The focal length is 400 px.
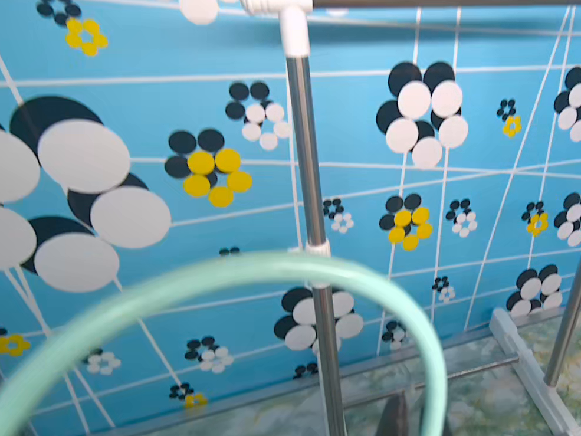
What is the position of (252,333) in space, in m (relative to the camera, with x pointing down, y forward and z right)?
(0.191, 0.769, -0.055)

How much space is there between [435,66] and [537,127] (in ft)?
0.785

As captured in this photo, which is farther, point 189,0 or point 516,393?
point 516,393

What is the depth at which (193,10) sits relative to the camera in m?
0.515

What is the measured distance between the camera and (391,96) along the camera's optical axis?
0.579m

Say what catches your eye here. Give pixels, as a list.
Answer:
- mint hanger [274,265]

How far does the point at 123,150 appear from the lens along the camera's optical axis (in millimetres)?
589

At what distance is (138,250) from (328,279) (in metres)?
0.637

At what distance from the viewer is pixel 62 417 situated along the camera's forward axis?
795mm

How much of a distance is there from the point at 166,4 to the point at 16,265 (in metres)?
0.382

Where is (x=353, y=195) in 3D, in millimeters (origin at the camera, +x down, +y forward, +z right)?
(-36, 656, 109)

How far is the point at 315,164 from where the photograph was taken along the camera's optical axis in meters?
0.392

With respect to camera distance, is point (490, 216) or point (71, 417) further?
point (71, 417)

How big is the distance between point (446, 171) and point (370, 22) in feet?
0.886

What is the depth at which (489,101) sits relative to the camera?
23.25 inches

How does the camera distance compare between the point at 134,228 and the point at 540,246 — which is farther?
the point at 540,246

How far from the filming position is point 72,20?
0.512 m

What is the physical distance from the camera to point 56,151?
0.581 metres
